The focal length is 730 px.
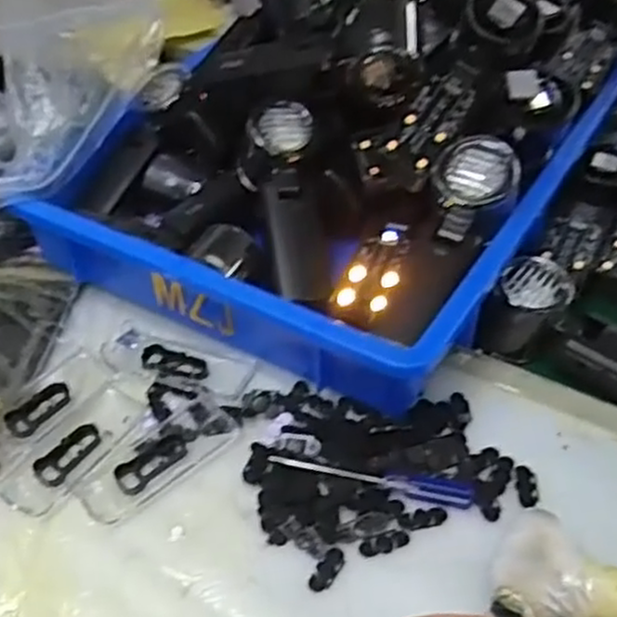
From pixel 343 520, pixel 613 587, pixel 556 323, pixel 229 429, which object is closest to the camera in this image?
pixel 613 587

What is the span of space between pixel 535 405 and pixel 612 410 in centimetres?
5.2

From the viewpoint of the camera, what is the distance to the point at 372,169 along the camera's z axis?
560mm

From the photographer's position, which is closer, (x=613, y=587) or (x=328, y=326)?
(x=613, y=587)

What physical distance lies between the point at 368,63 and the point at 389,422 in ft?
0.870

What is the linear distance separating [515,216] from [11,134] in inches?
14.59

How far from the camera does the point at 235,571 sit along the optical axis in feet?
1.316

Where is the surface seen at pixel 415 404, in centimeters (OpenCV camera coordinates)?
(7.1, 6.6, 48.7)

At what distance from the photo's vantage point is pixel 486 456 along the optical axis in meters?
0.454

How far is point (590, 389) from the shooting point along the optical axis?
50.0 centimetres

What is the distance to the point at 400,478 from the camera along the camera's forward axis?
433 mm

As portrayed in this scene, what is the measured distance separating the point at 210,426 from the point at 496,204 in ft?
0.800

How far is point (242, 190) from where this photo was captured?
59.9cm

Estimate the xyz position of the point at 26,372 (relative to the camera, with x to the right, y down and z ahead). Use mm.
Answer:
(-206, 47, 523)

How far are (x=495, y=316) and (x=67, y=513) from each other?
0.317 m

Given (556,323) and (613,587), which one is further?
(556,323)

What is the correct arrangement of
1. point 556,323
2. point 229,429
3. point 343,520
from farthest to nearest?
point 556,323, point 229,429, point 343,520

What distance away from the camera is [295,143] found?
1.905ft

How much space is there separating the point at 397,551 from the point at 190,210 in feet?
1.009

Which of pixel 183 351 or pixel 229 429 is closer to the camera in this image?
pixel 229 429

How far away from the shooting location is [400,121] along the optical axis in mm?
544

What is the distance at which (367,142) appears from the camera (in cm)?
57.7

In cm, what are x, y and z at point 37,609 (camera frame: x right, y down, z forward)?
(-15.3, 17.0, 38.9)
